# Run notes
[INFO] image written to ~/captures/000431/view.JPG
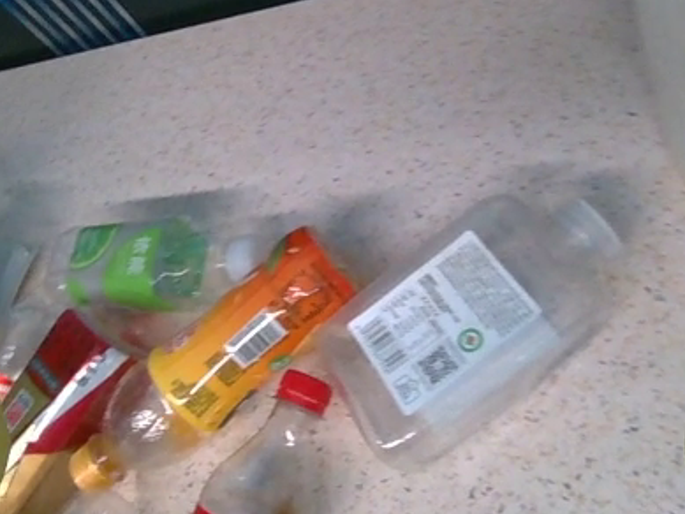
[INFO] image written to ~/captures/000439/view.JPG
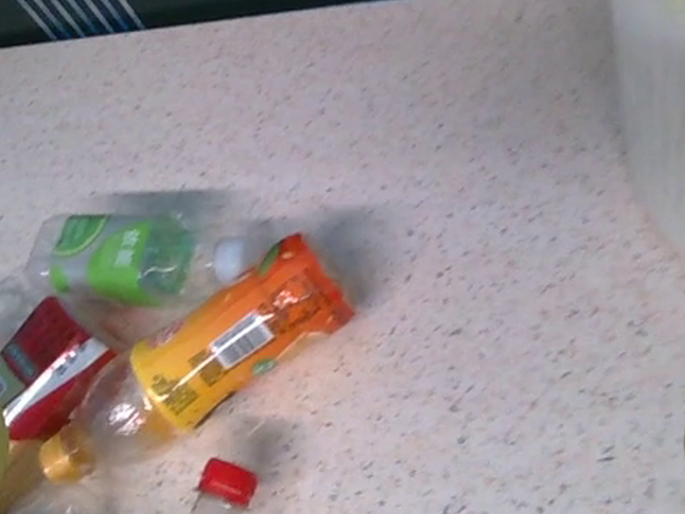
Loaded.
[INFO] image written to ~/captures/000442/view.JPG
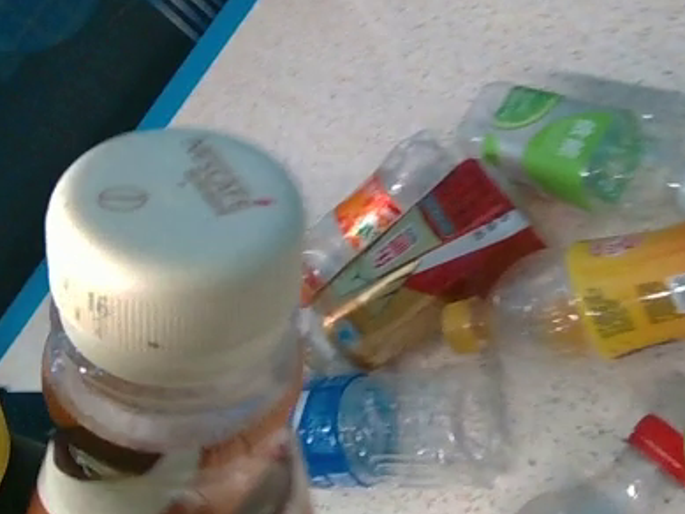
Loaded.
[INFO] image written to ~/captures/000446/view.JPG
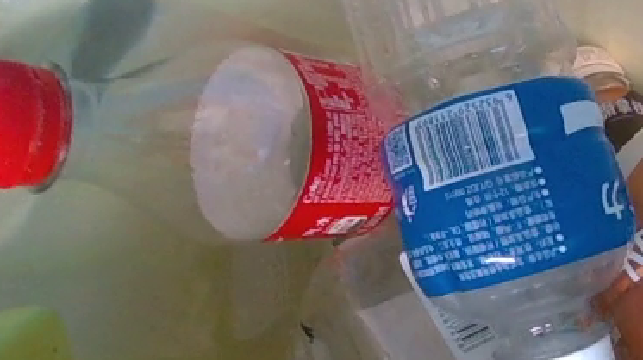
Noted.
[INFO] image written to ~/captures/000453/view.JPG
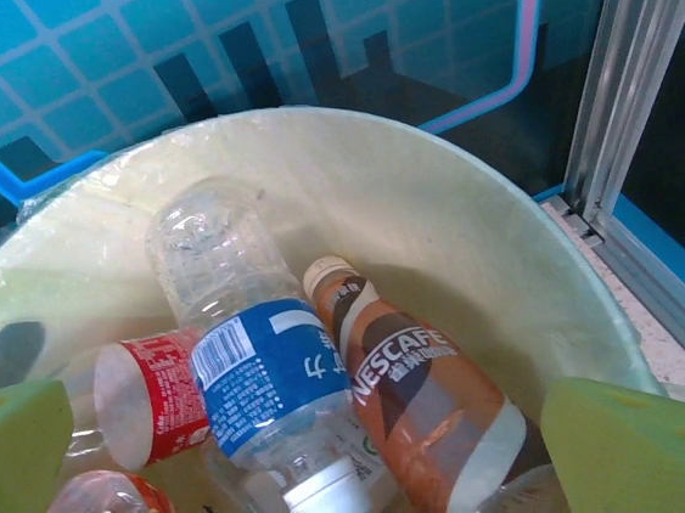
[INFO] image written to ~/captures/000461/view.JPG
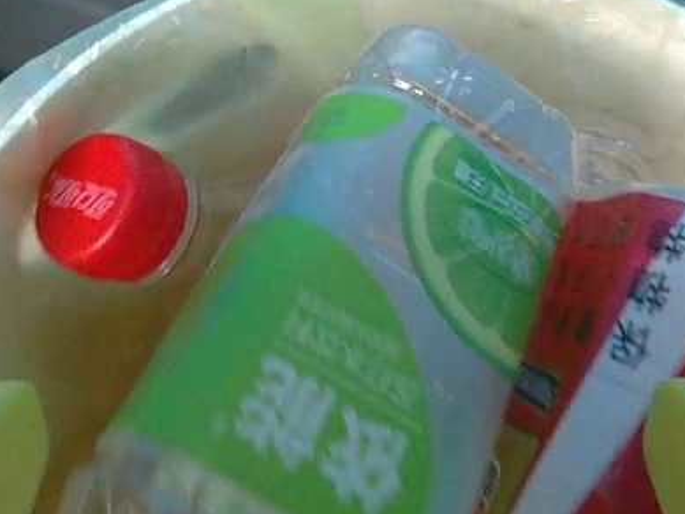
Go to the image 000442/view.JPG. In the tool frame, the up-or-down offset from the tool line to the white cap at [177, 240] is 1.1 inches up.
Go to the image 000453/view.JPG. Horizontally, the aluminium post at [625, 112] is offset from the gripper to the right.
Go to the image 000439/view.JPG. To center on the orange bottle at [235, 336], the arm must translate left.
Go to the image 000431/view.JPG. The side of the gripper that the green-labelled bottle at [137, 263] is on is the left.
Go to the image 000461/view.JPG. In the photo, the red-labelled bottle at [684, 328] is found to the right of the gripper.
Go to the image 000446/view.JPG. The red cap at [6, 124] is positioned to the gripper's left.
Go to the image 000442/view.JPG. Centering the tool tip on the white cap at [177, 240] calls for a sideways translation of 0.8 inches left.
